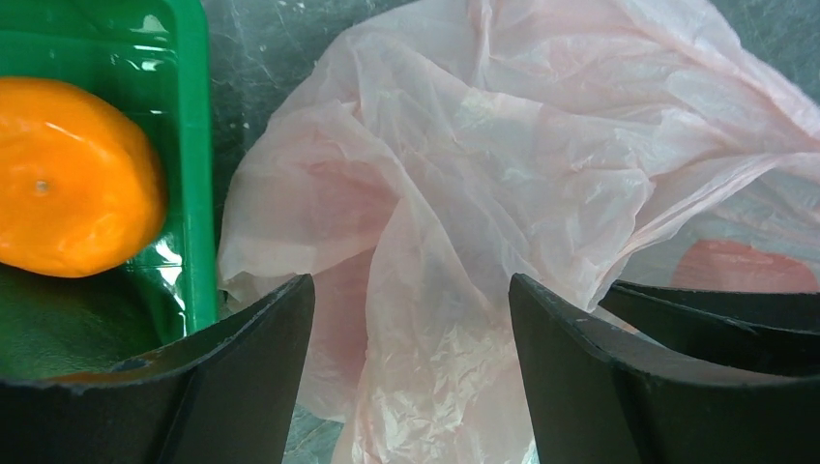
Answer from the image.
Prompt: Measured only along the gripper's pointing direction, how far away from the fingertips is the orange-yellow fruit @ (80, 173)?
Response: 4.5 centimetres from the fingertips.

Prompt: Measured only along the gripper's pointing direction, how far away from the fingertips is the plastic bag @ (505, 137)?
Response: 7.4 centimetres from the fingertips.

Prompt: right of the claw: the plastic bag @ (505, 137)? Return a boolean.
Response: True

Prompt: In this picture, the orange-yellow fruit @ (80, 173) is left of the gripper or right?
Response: I'd say left.

